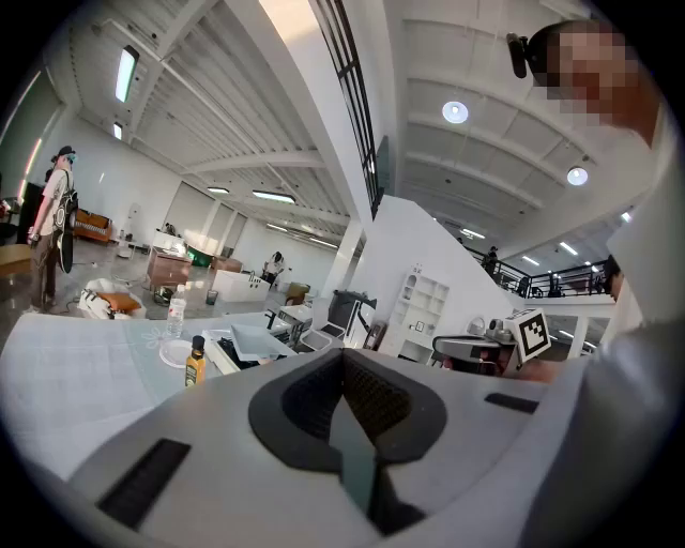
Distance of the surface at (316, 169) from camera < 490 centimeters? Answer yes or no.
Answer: Yes.
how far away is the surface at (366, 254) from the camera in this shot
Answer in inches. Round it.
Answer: About 150 inches.
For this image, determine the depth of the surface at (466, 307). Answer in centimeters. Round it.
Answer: About 304 centimeters.
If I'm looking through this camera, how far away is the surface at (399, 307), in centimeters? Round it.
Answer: About 329 centimeters.
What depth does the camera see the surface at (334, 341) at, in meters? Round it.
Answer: About 1.93 meters.
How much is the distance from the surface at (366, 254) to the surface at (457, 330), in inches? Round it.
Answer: About 108 inches.
